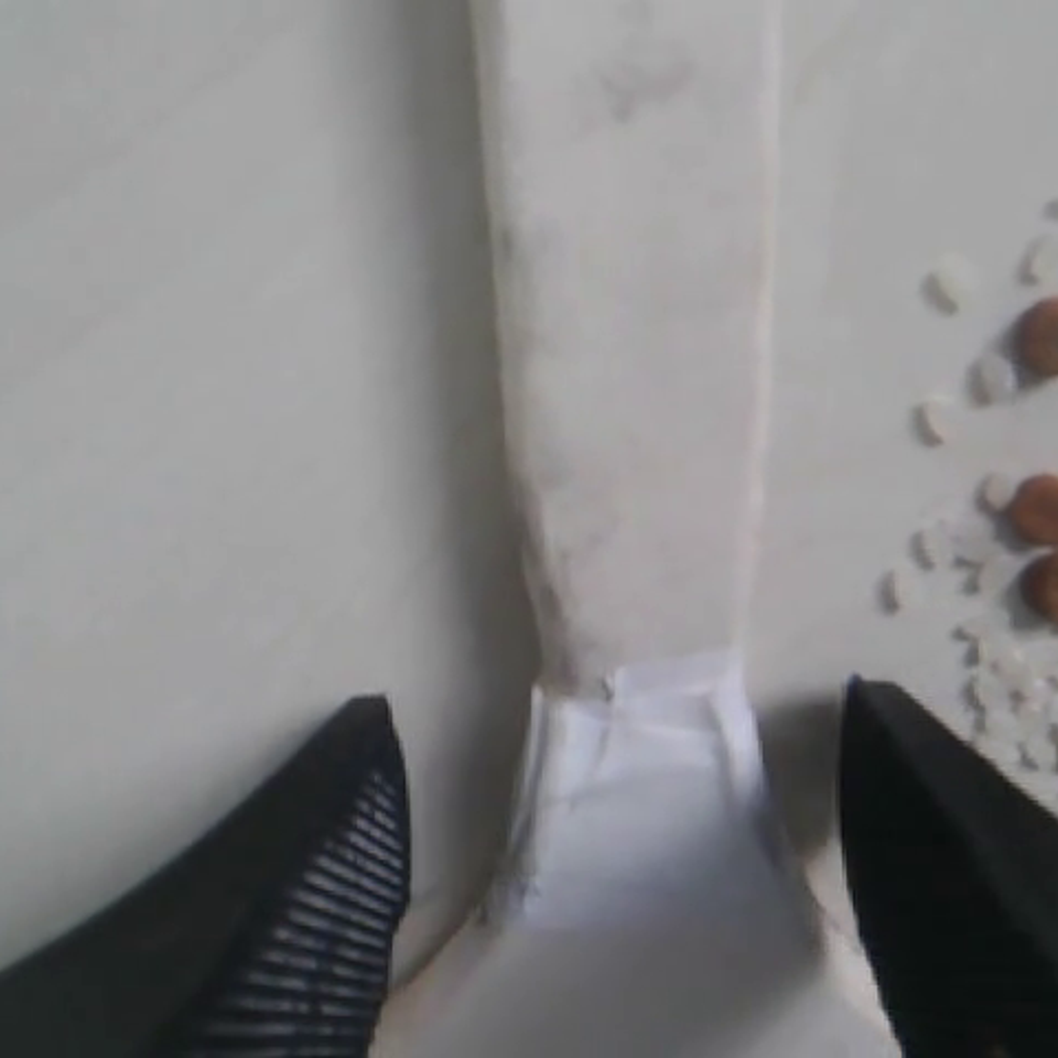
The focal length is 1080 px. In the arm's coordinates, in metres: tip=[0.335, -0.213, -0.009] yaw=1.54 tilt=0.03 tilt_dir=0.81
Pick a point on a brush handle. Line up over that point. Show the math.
Brush handle: at (624, 400)
Where the gripper would land: (625, 769)
Offset right in the image ≈ 0.000 m
Offset up in the image ≈ 0.043 m
Image right, in the arm's axes = (cos(yaw), sin(yaw)) = (cos(1.54), sin(1.54)) = (0.031, 1.000)
Image up, in the arm's axes = (-sin(yaw), cos(yaw)) = (-1.000, 0.031)
Move = offset right × image right + offset up × image up = 0.000 × (0.031, 1.000) + 0.043 × (-1.000, 0.031) = (-0.043, 0.001) m
New position = tip + move = (0.335, -0.213) + (-0.043, 0.001) = (0.292, -0.212) m
Length of the move = √((-0.043)² + 0.001²) = 0.043 m
Already lined up (within 0.02 m)? 0.043 ≥ 0.02, so no
